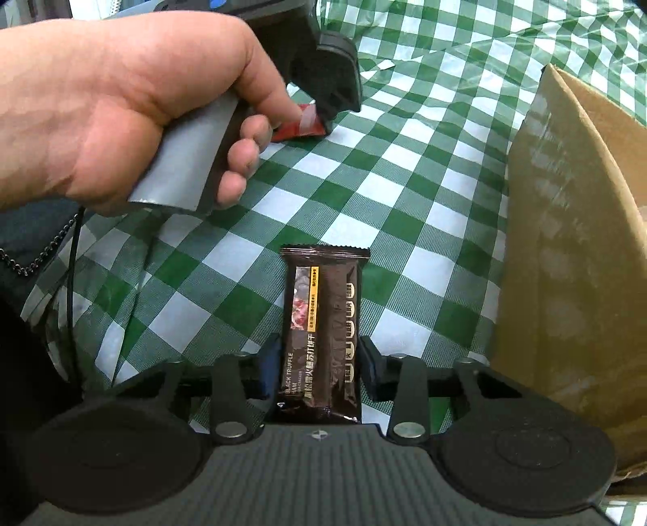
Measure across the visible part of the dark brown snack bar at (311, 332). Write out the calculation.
Actual size ≈ 3.6 cm
Edge pixels: (281, 331), (357, 335)
Size in the image = sqrt((357 - 281)^2 + (335 - 331)^2) = 76 px
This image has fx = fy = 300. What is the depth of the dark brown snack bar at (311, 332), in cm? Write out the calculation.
Distance = focal length * actual size / size in the image = 300 * 3.6 / 76 = 14.2 cm
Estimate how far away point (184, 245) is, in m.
0.21
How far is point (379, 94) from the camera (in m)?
0.34
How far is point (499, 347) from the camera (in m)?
0.16
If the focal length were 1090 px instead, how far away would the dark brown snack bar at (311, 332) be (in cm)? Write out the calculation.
Distance = focal length * actual size / size in the image = 1090 * 3.6 / 76 = 51.6 cm
